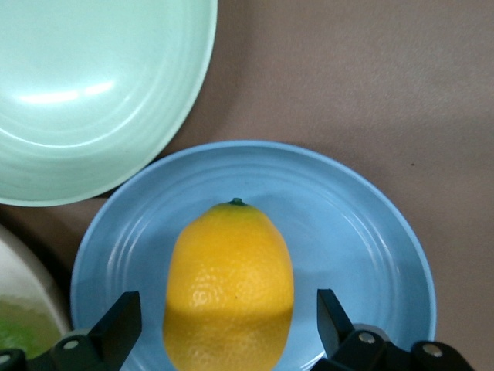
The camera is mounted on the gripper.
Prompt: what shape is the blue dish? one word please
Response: round

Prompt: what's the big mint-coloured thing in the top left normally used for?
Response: serving or holding food

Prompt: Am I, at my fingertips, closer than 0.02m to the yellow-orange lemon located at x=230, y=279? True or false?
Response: False

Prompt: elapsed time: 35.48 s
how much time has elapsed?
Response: 35.48 s

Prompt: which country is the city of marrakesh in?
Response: morocco

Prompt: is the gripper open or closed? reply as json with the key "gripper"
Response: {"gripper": "open"}

